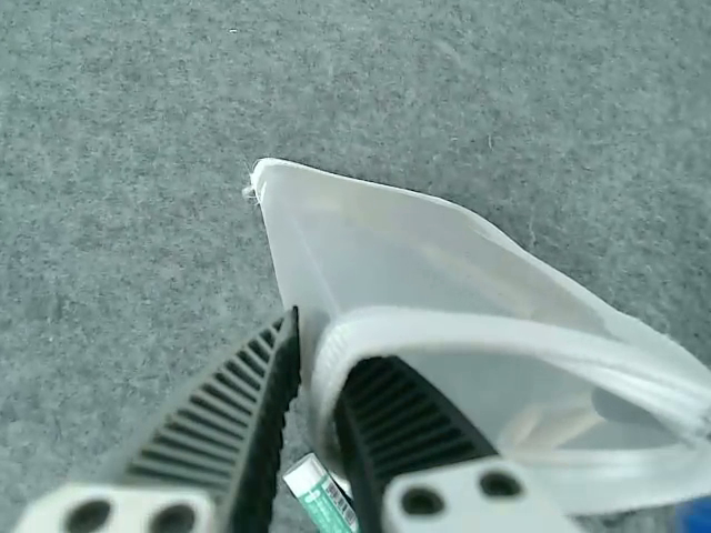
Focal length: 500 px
### What's the distance from my viewpoint to the point at x=493, y=176?
29.7 cm

### What's the distance from my viewpoint to the point at x=612, y=167?
30.4 cm

### What's the distance from my viewpoint to the point at x=590, y=224?
29.6 cm

### What's the distance from my viewpoint to the point at x=43, y=97?
28.3 cm

### What's the distance from my viewpoint to the point at x=180, y=356?
26.3 cm

